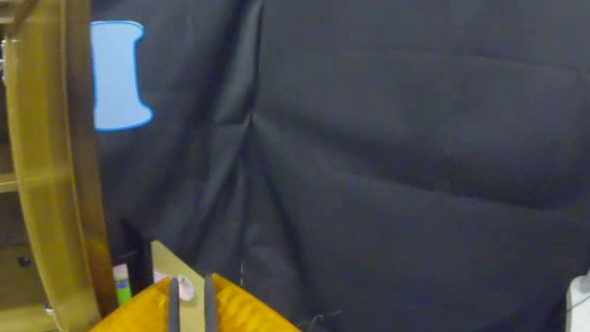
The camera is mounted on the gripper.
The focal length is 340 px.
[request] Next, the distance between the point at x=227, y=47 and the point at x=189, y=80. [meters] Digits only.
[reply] 0.189
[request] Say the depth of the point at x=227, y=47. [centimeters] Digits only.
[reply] 97.7
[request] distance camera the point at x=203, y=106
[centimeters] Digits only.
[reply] 96.6
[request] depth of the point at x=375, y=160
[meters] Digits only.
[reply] 0.869
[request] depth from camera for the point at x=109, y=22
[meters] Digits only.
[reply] 0.675
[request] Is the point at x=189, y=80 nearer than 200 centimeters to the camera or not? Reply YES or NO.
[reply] YES
